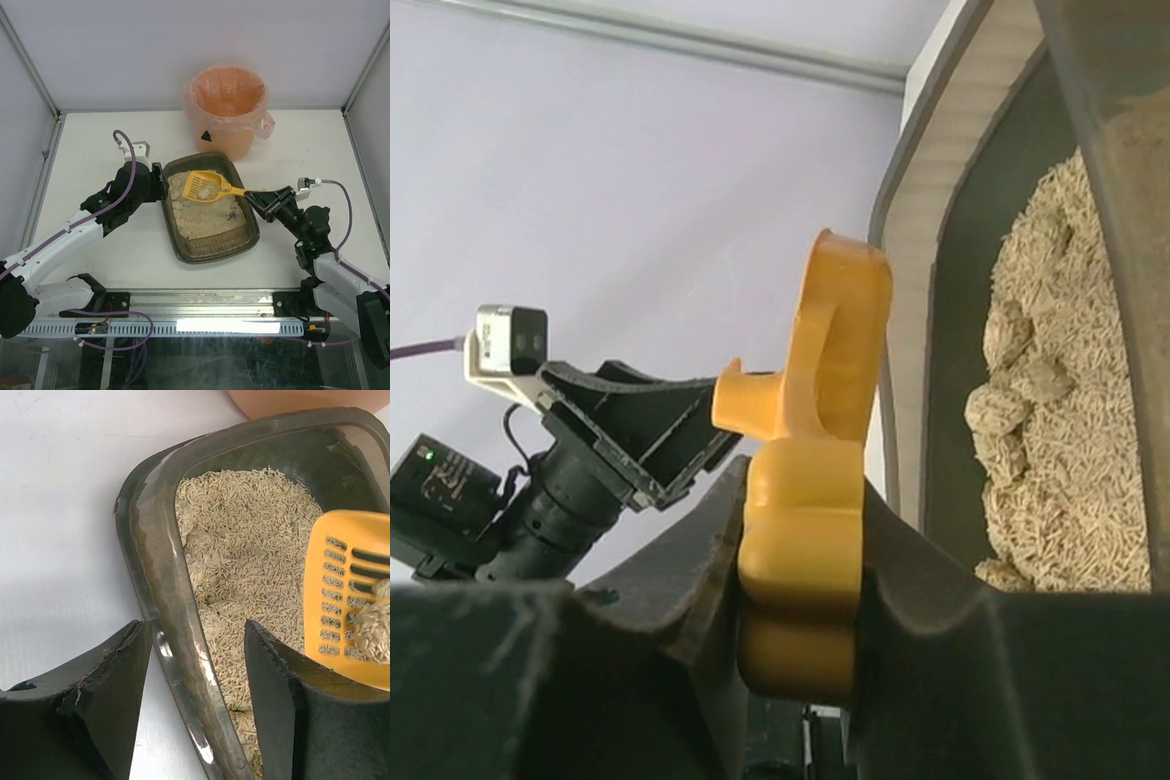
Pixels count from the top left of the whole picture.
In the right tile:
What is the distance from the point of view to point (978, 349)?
1.328 ft

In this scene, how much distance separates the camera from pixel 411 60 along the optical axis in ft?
2.789

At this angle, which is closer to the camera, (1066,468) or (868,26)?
(1066,468)

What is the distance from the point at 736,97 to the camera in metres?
0.898

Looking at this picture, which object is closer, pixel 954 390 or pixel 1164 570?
pixel 1164 570

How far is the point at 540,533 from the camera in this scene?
1.307 feet

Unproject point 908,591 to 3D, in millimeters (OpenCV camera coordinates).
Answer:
(15, 23, 76)

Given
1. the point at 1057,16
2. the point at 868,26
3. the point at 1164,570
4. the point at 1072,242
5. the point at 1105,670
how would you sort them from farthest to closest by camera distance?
the point at 868,26 > the point at 1072,242 > the point at 1057,16 > the point at 1164,570 > the point at 1105,670

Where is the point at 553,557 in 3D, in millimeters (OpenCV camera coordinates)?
(-135, 100, 402)

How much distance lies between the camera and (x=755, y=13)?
0.820m

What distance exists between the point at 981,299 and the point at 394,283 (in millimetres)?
742

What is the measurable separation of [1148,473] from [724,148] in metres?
0.831

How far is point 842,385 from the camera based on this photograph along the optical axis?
19.8 centimetres

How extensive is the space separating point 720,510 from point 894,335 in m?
0.291

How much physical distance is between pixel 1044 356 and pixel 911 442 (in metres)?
0.086

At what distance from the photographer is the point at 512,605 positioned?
1.44 inches

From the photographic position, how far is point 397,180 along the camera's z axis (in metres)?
0.843

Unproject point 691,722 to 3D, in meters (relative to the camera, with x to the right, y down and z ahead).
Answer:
(-0.010, 0.036, 0.073)

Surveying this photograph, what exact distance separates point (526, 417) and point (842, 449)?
2.656 feet

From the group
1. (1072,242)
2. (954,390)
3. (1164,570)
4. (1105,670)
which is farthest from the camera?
(954,390)

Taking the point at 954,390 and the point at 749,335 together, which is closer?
the point at 954,390

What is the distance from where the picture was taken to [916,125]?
32.4 cm

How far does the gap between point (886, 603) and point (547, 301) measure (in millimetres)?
853
